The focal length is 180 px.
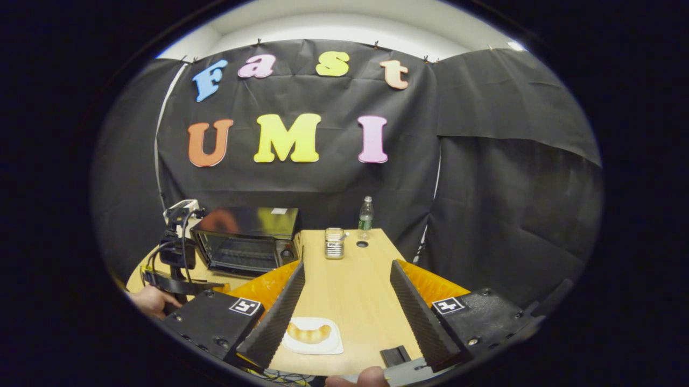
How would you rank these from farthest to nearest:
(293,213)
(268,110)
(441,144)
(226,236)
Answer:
(441,144) > (268,110) > (293,213) > (226,236)

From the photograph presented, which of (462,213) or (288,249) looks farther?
(462,213)

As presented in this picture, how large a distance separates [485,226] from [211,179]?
145.4 cm

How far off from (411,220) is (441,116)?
0.823m

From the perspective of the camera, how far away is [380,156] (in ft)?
3.015

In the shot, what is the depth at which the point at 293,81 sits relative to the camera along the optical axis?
721mm

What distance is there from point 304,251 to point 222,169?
673mm

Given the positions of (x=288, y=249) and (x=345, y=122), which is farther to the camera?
(x=345, y=122)

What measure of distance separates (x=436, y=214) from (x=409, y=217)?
18.5cm

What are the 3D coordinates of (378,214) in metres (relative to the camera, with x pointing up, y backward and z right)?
(-0.111, -1.006, 0.189)

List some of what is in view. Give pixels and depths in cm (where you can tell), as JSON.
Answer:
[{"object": "small white plate", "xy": [329, 346]}, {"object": "jar", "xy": [334, 243], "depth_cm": 63.3}, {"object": "croissant", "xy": [308, 333]}, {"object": "bottle", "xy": [365, 217], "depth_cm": 76.1}]

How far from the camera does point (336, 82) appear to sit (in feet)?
2.535

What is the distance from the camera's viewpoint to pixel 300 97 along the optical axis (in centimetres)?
76.1

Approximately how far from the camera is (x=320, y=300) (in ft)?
1.276

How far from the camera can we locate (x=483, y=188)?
2.162 feet

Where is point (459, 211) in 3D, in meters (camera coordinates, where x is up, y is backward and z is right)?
(-0.088, -0.811, 0.636)

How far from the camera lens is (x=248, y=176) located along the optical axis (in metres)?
0.805

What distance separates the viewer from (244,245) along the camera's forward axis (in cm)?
52.0
